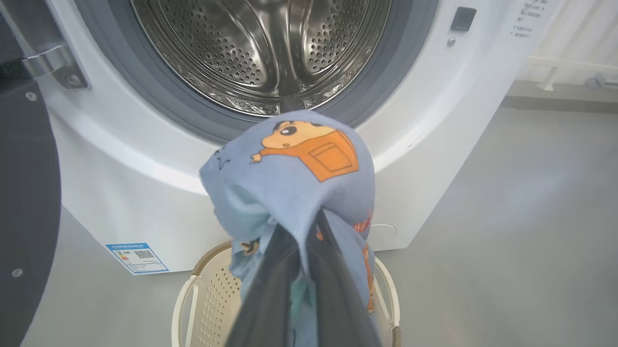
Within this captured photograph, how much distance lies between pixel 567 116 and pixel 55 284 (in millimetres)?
1882

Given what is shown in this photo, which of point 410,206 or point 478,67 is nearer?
point 478,67

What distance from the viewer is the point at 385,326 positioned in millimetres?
320

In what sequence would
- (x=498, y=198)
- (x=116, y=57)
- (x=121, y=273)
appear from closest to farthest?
(x=116, y=57), (x=121, y=273), (x=498, y=198)

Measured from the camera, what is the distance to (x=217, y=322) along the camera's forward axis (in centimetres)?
37.5

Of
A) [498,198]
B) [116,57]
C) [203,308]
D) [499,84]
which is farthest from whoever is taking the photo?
[498,198]

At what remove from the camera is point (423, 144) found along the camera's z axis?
0.314 metres

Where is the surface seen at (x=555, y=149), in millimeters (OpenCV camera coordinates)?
(936, -72, 854)

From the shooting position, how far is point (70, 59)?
0.655 ft

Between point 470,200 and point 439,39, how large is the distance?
559 millimetres

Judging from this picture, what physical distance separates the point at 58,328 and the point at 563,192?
125.5cm

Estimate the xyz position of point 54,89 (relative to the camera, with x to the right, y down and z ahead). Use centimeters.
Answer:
(-23.2, -7.2, 21.0)

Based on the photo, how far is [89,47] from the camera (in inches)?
7.91

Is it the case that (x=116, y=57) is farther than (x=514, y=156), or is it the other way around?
(x=514, y=156)

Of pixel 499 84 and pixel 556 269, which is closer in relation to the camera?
pixel 499 84

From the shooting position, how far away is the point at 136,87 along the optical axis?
0.229 metres

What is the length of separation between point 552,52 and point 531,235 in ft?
3.406

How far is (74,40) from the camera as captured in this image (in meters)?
0.193

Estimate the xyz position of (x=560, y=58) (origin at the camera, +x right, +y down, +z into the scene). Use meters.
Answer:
(1.187, -0.513, 1.040)

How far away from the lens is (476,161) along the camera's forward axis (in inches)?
30.53

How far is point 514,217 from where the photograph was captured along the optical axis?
0.608 m

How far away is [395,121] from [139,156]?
1.017 feet

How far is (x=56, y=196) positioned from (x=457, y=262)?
2.141ft
